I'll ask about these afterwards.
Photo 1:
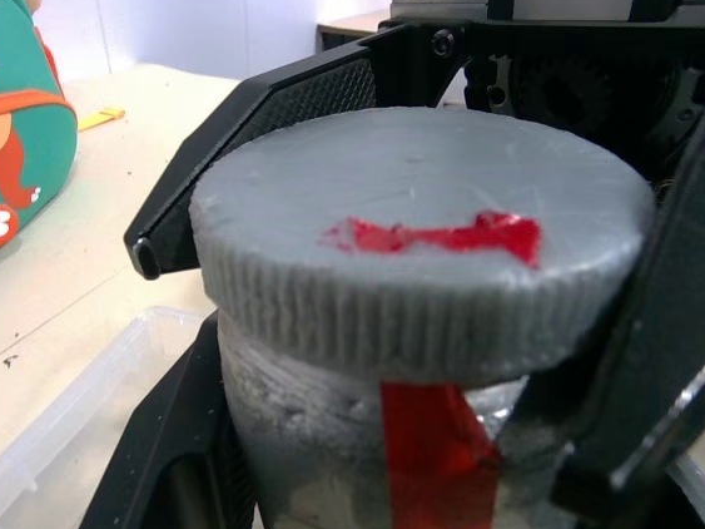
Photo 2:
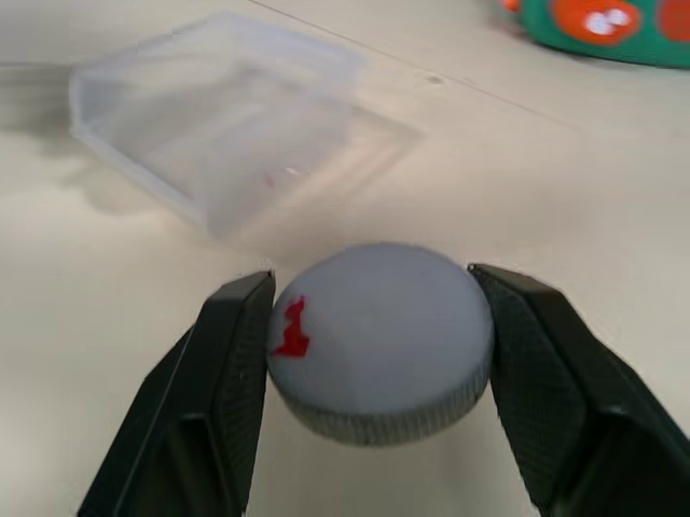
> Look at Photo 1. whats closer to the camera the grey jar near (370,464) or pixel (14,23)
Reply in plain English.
The grey jar near (370,464) is closest.
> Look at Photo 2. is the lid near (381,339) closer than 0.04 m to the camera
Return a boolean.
False
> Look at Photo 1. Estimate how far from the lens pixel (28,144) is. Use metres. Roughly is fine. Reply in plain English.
0.35 m or so.
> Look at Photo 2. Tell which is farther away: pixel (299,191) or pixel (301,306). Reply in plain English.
I think pixel (299,191).
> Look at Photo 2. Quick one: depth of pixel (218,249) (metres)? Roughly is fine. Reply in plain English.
0.20 m, roughly.
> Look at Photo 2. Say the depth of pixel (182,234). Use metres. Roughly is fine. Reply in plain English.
0.20 m, roughly.
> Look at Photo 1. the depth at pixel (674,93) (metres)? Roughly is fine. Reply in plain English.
Estimated at 0.09 m.
